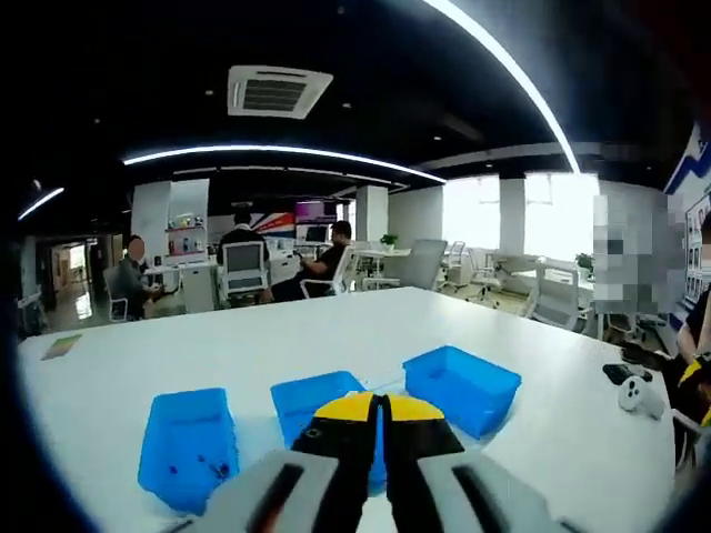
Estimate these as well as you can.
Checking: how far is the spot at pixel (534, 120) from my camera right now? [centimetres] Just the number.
187
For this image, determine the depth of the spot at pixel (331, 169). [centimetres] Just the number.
419
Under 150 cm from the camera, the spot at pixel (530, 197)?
No
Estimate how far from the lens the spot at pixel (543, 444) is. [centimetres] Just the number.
21
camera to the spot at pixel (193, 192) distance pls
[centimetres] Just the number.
264
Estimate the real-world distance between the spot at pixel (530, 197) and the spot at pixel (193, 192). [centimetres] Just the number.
570
